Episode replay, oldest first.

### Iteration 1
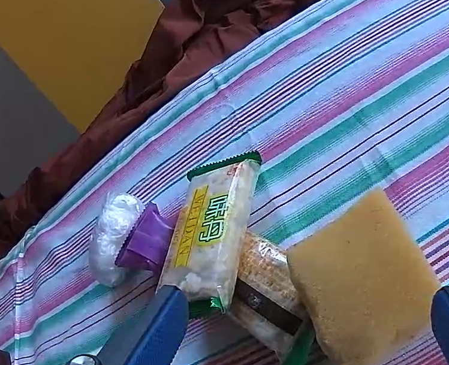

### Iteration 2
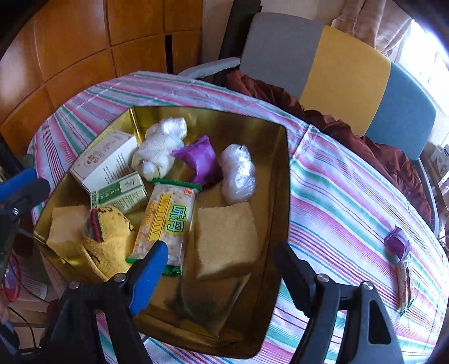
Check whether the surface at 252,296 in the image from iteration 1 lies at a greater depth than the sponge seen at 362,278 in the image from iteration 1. Yes
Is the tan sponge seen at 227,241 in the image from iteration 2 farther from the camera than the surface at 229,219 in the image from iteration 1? No
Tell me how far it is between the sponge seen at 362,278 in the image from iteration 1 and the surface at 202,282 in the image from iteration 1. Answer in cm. 8.6
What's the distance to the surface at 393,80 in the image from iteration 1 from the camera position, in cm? 23.3
